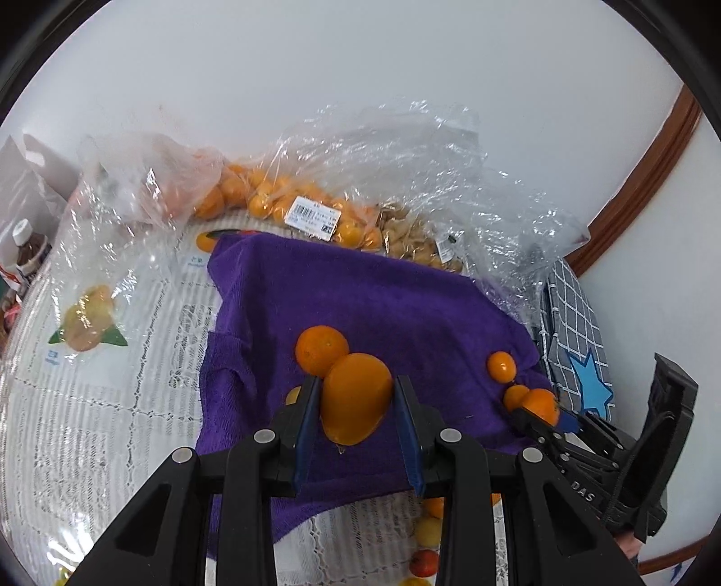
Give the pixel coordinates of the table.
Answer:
[103, 406]

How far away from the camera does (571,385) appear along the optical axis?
1.008 ft

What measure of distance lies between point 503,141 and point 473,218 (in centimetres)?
16.4

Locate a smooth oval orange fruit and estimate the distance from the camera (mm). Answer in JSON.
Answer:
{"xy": [355, 396], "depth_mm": 108}

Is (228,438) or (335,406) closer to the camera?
(335,406)

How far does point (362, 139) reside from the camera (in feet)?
0.993

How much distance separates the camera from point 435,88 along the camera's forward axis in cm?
26.5

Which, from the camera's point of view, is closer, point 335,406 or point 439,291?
point 335,406

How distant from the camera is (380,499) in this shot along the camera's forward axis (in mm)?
170

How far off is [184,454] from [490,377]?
0.292 meters

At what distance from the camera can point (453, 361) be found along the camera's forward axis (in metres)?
0.271

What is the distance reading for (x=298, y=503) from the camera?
0.402 ft

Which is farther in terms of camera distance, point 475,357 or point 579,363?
point 579,363

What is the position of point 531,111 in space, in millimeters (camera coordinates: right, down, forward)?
(273, -314, 279)

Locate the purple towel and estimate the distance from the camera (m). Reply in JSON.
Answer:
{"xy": [396, 310], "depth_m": 0.287}

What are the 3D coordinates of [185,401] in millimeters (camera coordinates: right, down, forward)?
(-119, 62, 160)

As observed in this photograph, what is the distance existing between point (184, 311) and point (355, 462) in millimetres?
180

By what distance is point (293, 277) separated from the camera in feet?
0.816

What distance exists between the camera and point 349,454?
180 mm

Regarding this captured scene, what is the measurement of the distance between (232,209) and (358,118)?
0.193m
